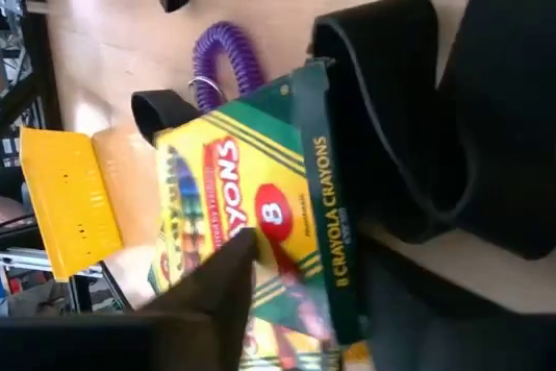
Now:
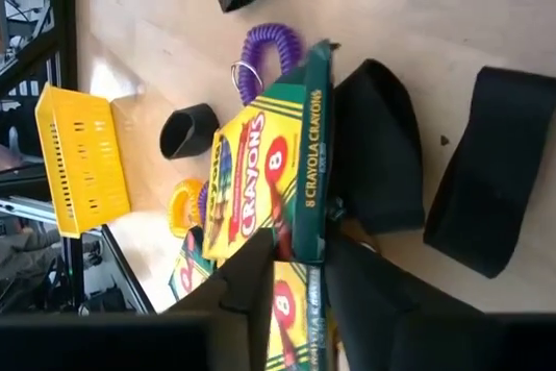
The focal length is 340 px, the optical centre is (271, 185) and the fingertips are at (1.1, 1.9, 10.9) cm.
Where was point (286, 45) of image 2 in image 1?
[235, 49]
